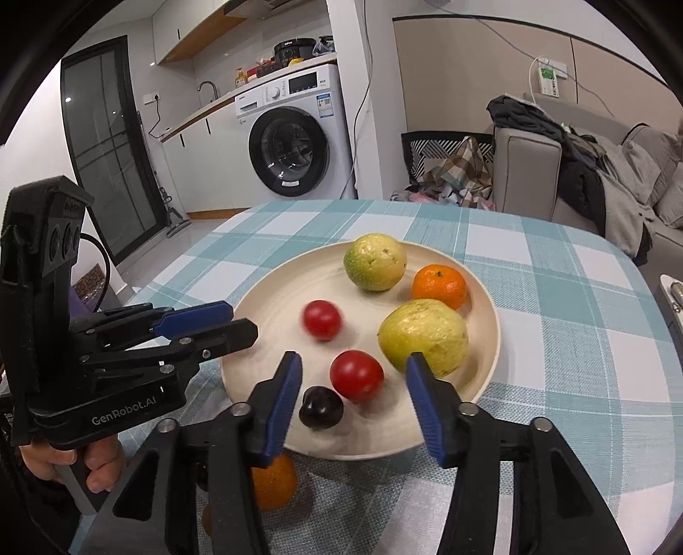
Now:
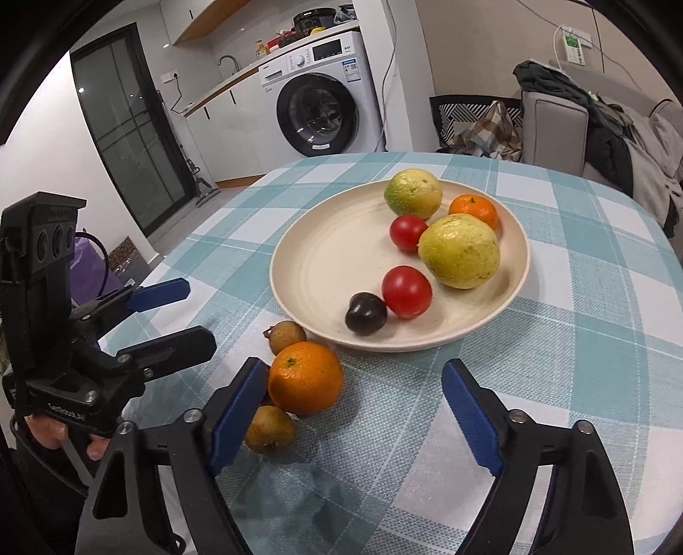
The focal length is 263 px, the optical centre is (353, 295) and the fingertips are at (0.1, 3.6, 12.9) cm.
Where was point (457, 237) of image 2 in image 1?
[423, 334]
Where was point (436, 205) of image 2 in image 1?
[397, 277]
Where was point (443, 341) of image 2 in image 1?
[395, 453]
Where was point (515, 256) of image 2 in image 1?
[485, 335]
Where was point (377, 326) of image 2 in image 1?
[331, 421]
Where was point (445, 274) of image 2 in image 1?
[406, 370]
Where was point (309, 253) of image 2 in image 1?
[263, 327]
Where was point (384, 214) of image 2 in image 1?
[343, 281]
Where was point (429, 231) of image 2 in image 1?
[391, 321]
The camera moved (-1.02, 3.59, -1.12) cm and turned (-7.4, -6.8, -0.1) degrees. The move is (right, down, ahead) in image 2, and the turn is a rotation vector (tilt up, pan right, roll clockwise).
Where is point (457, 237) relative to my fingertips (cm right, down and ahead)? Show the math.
Match in image 1: (423, 334)
Lens distortion: too large to triangulate
Depth ≈ 13.6 cm
Right of the camera ≈ 5.8 cm
Down from the camera ≈ -3.3 cm
From the fingertips = (right, down, depth) − fingertips = (5.8, -3.3, 13.6) − (0.1, 3.6, 12.9) = (5.7, -6.9, 0.7) cm
Is that point where the fingertips would close? no
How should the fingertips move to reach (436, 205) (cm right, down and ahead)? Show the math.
Match in image 1: (397, 277)
Lens distortion: too large to triangulate
Depth ≈ 20.8 cm
Right of the camera ≈ 7.1 cm
Down from the camera ≈ -7.8 cm
From the fingertips = (right, down, depth) − fingertips = (7.1, -7.8, 20.8) − (0.1, 3.6, 12.9) = (7.0, -11.4, 7.9) cm
Is that point where the fingertips would close? no
